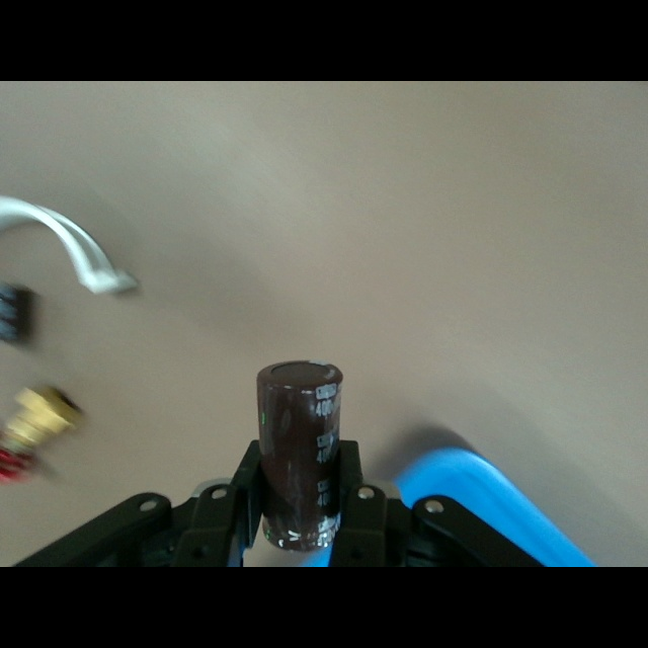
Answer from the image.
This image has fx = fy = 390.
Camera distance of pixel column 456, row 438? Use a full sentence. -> Pixel column 456, row 438 sits 12 inches from the camera.
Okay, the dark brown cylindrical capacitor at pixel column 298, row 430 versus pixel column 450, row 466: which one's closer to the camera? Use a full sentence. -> Comparing the dark brown cylindrical capacitor at pixel column 298, row 430 and pixel column 450, row 466, the smaller distance from the camera belongs to the dark brown cylindrical capacitor at pixel column 298, row 430.
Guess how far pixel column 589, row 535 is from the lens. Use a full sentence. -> Pixel column 589, row 535 sits 12 inches from the camera.
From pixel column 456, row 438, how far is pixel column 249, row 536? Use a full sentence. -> Taking depth into account, pixel column 456, row 438 and pixel column 249, row 536 are 9 inches apart.
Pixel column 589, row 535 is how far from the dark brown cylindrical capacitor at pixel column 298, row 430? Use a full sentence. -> The estimated distance from pixel column 589, row 535 to the dark brown cylindrical capacitor at pixel column 298, row 430 is 12 inches.
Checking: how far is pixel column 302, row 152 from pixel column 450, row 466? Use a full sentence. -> The actual distance between pixel column 302, row 152 and pixel column 450, row 466 is close to 10 inches.
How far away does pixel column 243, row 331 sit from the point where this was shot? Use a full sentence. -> The camera's distance to pixel column 243, row 331 comes out to 13 inches.
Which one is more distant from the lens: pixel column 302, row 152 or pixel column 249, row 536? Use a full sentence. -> Of the two, pixel column 302, row 152 and pixel column 249, row 536, the farther is pixel column 302, row 152.
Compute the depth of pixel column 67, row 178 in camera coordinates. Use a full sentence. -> From the viewpoint of this photo, pixel column 67, row 178 is 13 inches away.
